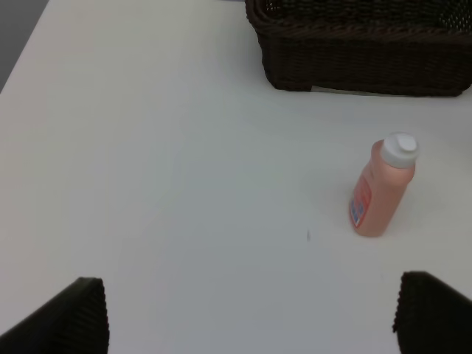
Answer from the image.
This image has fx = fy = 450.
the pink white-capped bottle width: 3.9 cm.
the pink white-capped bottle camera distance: 35.1 cm.
